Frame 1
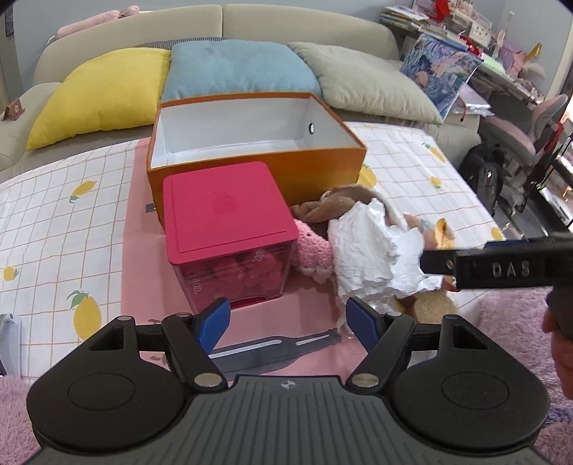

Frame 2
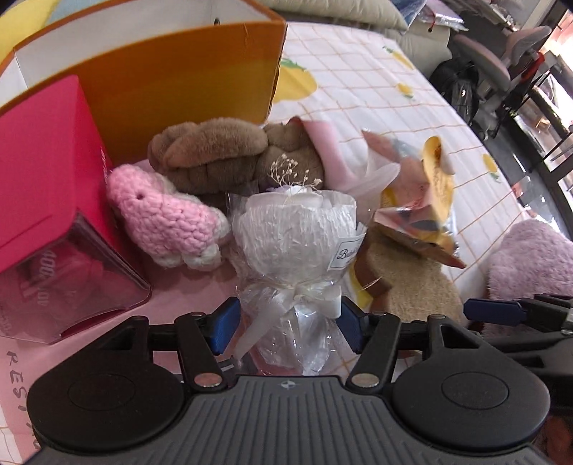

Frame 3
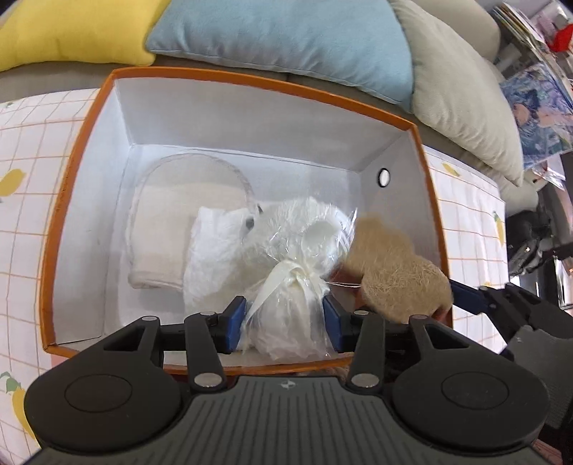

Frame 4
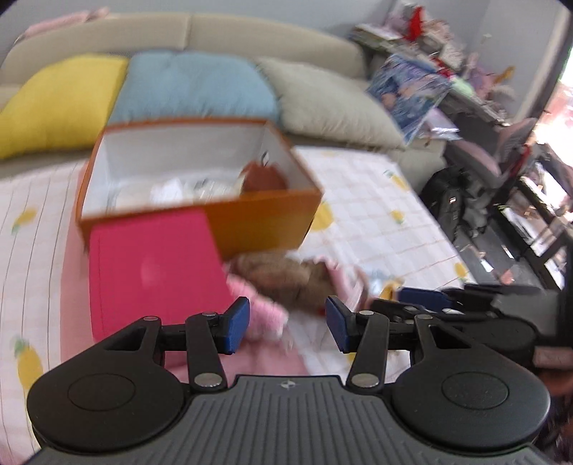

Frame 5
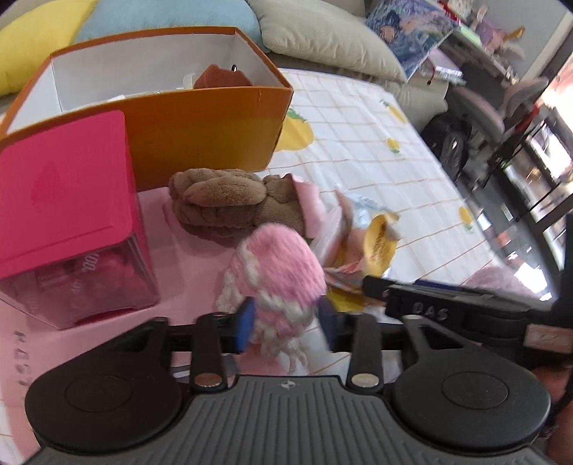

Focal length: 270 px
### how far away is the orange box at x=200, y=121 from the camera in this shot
21.0 cm.

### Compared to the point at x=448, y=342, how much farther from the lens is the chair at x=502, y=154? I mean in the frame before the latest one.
101.1 cm.

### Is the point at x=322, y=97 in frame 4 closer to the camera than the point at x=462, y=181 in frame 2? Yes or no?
No.

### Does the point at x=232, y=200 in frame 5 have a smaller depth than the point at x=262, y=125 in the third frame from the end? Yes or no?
Yes.

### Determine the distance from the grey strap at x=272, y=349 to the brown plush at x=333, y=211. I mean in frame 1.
16.9 cm.

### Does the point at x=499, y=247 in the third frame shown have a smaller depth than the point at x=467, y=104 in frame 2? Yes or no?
Yes.

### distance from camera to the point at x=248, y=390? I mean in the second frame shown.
5.7 cm.

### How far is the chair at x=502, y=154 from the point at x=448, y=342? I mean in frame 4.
161.9 cm.

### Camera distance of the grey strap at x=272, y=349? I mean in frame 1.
27.6 cm.

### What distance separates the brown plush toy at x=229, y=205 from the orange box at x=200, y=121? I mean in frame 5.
8.4 cm.

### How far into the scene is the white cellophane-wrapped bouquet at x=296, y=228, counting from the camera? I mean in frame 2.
12.0 cm.

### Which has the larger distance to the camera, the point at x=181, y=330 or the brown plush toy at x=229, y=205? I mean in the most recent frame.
The brown plush toy at x=229, y=205.

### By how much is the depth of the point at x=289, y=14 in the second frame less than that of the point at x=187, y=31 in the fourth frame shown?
40.9 cm.

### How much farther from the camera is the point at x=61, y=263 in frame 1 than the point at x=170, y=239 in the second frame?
17.7 cm.

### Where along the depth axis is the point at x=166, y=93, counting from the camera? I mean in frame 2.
16.0 cm.

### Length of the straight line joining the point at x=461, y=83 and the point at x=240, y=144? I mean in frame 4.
142.5 cm.

